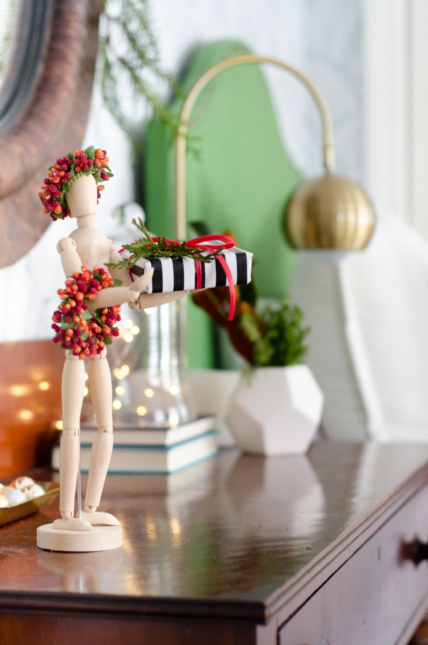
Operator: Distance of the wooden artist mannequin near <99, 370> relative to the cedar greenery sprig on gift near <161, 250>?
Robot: 11.3 cm
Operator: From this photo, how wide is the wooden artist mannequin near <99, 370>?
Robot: 10.9 cm
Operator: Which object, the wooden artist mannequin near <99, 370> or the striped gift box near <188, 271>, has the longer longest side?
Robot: The wooden artist mannequin
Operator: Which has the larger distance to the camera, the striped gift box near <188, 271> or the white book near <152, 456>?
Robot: The white book
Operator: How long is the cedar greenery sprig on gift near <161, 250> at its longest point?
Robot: 9.8 cm
